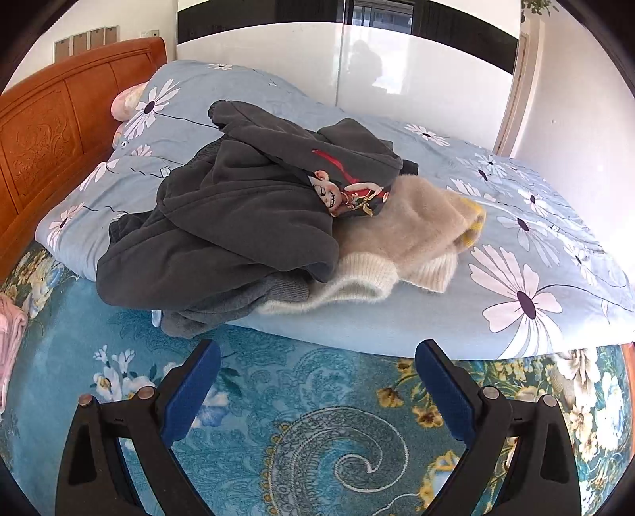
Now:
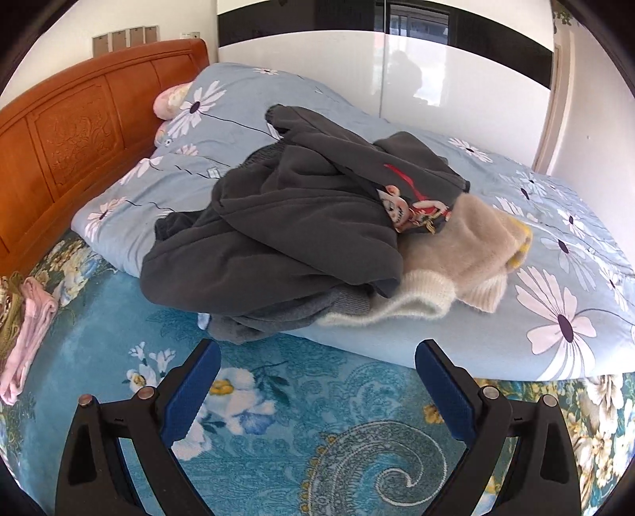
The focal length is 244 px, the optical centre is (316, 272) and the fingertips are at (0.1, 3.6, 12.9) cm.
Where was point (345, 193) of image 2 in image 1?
[277, 182]
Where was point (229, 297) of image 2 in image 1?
[172, 292]
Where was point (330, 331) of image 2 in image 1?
[271, 319]
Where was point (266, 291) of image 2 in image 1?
[205, 285]
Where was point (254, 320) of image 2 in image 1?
[197, 313]
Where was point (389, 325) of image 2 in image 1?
[330, 310]
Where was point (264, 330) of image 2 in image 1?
[207, 322]
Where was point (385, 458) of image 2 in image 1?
[340, 444]
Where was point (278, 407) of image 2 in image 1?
[230, 398]
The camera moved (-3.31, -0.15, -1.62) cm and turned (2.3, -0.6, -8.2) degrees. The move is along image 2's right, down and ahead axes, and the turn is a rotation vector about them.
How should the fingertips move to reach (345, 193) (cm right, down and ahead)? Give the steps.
Match in image 1: (277, 182)
Lens distortion: too large to triangulate
Depth by eye: about 24.8 cm
Right of the camera: about 3.1 cm
Down from the camera: about -8.4 cm
Offset = (right, down, depth) - fingertips = (3.1, -8.4, 24.8) - (0.1, 3.6, 12.9) = (3.0, -12.0, 11.9) cm
Would closing now pinch that exact spot? no
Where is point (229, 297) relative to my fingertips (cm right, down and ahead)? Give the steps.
Match in image 1: (172, 292)
Lens distortion: too large to triangulate
Depth by eye: about 25.9 cm
Right of the camera: about -9.7 cm
Down from the camera: about 2.8 cm
Offset = (right, down, depth) - fingertips = (-9.7, 2.8, 25.9) - (0.1, 3.6, 12.9) = (-9.8, -0.8, 13.0) cm
Would closing now pinch that exact spot? no
